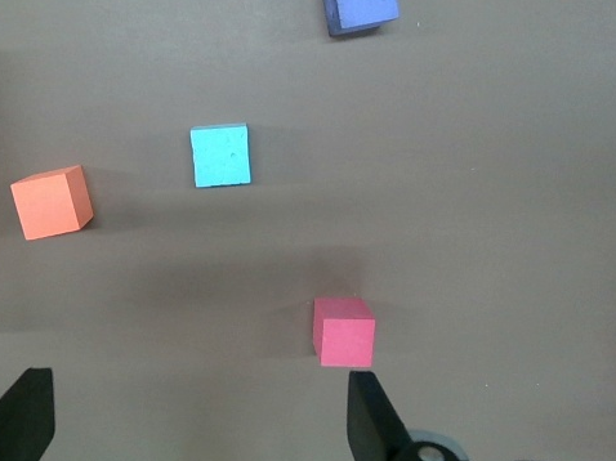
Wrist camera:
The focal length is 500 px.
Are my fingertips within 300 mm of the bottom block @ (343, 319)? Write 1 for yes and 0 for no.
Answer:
0
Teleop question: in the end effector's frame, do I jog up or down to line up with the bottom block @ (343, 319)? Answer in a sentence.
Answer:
For pointing at the bottom block @ (343, 319), the required vertical shift in the gripper's frame is down.
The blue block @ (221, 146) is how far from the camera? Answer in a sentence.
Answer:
In this image, the depth of the blue block @ (221, 146) is roughly 513 mm.
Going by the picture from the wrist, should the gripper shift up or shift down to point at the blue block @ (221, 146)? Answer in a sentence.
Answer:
From the wrist cam's viewpoint, getting the tool on the blue block @ (221, 146) means going up.
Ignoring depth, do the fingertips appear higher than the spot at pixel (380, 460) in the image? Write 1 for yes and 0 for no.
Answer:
1.
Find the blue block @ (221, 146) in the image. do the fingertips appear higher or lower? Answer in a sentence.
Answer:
The fingertips are lower in the image.
